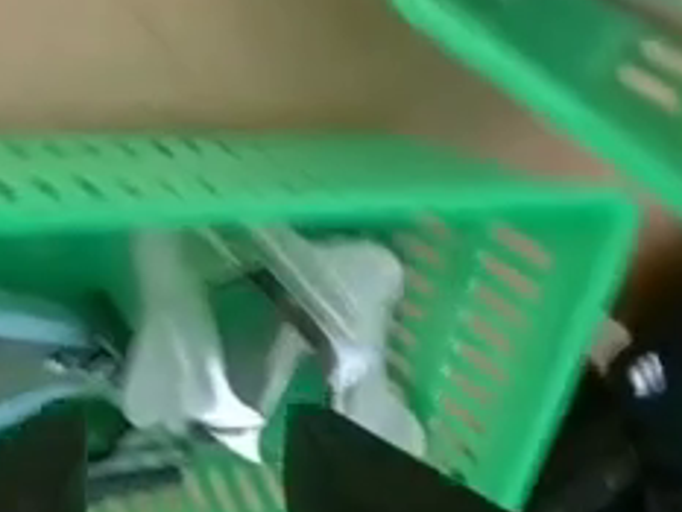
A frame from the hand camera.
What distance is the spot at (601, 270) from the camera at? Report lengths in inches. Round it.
7
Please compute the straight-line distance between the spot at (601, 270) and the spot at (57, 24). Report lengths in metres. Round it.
0.11
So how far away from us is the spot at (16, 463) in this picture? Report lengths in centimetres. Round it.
8
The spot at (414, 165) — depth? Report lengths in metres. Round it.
0.18
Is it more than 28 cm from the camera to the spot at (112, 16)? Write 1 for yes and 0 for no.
0
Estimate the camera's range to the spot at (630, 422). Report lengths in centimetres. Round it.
27
